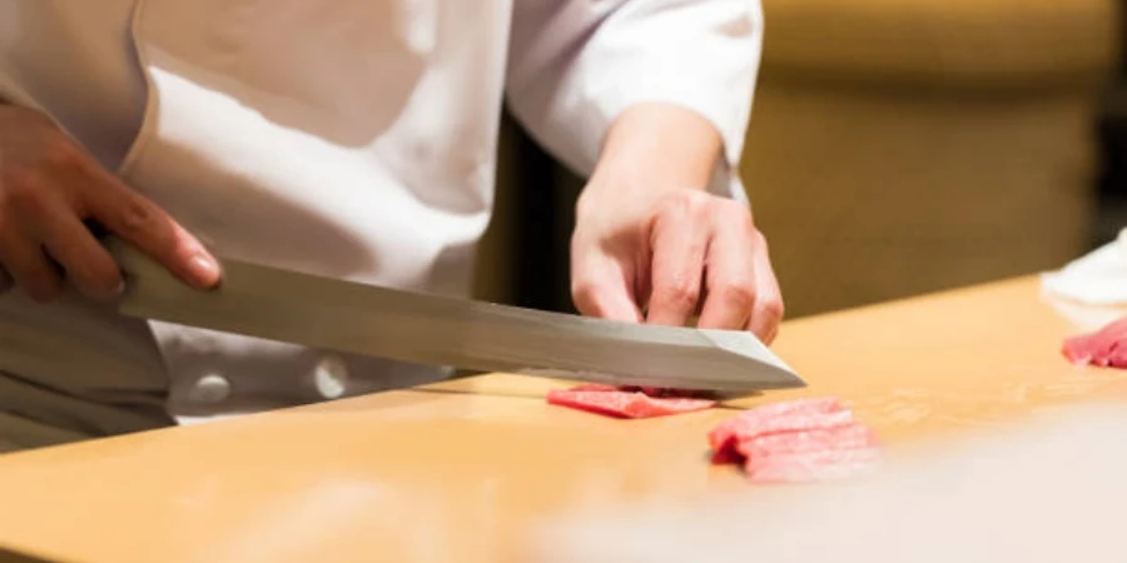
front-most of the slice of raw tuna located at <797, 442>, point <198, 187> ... slice of raw tuna located at <797, 442>
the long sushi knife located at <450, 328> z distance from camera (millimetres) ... 1066
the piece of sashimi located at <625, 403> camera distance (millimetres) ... 1049
